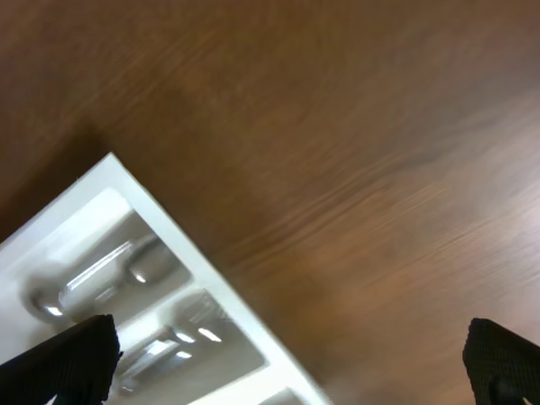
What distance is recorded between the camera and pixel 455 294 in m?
0.325

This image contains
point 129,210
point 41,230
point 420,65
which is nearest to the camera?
point 420,65

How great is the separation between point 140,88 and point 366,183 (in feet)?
0.658

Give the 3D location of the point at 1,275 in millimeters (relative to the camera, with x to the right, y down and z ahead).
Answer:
(-230, 62, 322)

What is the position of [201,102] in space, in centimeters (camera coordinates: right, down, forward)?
(-5.4, -8.0, 29.7)

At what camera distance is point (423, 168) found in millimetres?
290

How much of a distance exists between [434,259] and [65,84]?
34.7 cm

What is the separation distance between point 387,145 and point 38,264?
344mm

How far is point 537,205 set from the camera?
288 mm

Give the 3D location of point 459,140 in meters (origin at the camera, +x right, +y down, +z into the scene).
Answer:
(0.149, -0.049, 0.279)

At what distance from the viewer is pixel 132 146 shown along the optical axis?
31.8 cm

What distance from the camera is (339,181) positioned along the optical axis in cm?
30.4

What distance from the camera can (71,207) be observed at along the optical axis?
28.8cm

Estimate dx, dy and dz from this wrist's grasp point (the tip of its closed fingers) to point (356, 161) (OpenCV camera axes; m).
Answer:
(0.066, -0.068, 0.201)

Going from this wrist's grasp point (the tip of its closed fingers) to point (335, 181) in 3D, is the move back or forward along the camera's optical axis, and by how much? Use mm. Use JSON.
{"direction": "forward", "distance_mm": 210}

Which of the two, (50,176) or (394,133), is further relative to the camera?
(50,176)

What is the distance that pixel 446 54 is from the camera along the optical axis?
0.852 feet

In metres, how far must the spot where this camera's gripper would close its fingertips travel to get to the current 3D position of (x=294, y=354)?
0.304

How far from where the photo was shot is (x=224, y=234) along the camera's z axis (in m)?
0.335

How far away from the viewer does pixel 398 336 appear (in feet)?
1.145

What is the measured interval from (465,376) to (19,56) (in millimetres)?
498

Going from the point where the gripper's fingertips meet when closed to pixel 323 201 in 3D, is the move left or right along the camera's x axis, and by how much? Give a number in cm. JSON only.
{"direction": "right", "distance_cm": 4.2}

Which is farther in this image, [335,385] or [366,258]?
[335,385]

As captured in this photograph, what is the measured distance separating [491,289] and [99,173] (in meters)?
0.343

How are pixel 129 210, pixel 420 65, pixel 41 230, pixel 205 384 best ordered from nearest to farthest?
pixel 420 65 → pixel 41 230 → pixel 129 210 → pixel 205 384

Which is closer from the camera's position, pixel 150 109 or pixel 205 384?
pixel 150 109

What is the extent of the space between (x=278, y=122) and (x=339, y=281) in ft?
0.511
